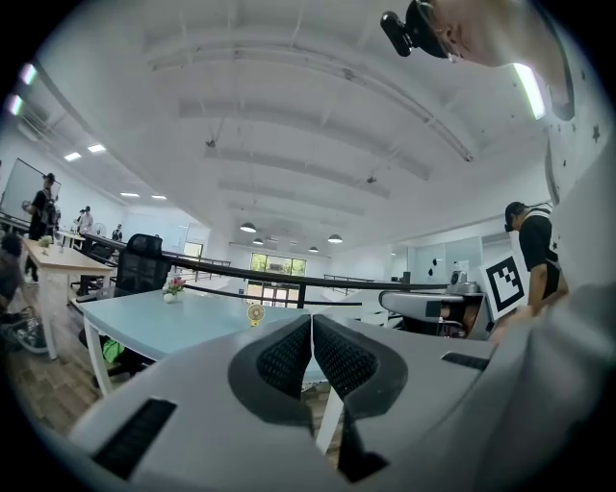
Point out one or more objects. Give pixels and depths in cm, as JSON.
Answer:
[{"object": "fan", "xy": [255, 313], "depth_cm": 56.9}]

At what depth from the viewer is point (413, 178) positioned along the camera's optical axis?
298.1 cm

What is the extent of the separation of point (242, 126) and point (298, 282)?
3102 mm

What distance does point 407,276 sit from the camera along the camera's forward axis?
126.87 inches

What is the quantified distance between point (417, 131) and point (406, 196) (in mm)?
2342

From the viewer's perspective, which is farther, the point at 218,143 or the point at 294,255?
the point at 294,255

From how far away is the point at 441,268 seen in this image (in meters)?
3.62

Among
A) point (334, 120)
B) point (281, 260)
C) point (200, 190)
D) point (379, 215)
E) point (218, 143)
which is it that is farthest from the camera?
point (281, 260)

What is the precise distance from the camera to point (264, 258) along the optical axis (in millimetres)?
6074

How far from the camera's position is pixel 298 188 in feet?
14.72

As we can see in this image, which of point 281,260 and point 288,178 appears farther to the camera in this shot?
point 281,260

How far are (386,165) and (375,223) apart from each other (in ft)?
9.37

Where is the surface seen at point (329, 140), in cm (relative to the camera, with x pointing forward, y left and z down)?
(244.7, -41.7, -201.1)

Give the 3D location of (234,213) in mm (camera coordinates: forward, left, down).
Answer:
(5688, 3108, -1297)

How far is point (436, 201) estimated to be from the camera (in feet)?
10.47

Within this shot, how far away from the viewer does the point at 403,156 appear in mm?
2442

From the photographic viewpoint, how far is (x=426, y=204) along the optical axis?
3.40 meters

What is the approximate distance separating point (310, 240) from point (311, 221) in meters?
0.93
